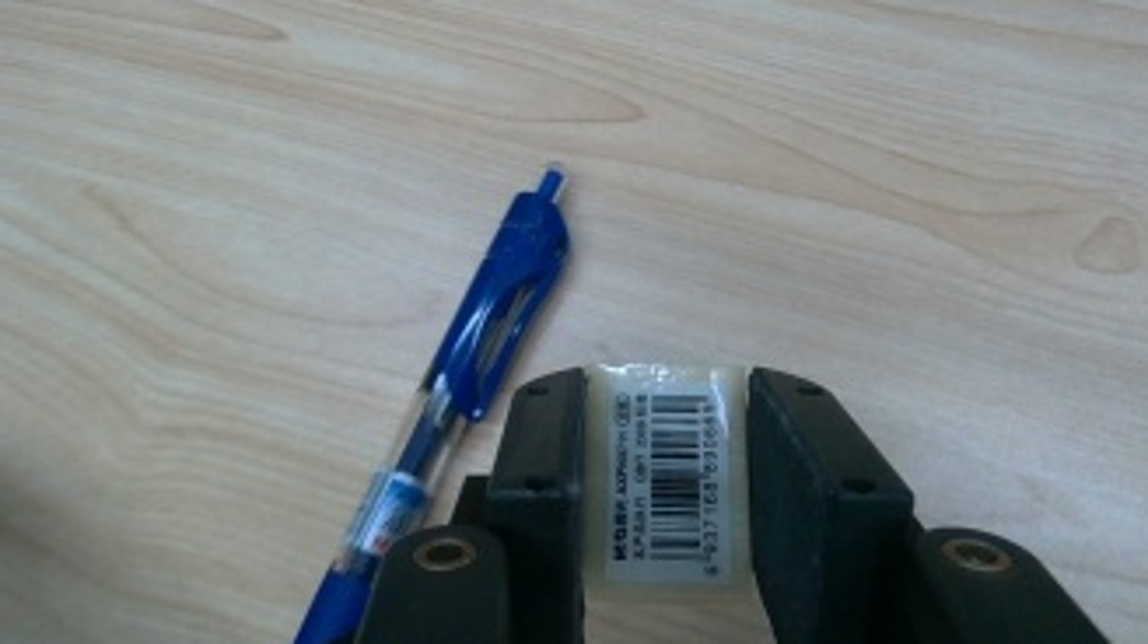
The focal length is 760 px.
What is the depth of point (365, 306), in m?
0.167
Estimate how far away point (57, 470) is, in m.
0.159
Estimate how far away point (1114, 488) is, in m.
0.141
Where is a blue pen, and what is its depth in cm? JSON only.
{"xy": [523, 267], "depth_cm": 15.7}
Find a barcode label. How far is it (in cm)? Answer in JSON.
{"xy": [670, 467], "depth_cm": 10.6}
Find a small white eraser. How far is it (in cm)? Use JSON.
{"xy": [666, 516], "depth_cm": 10.3}
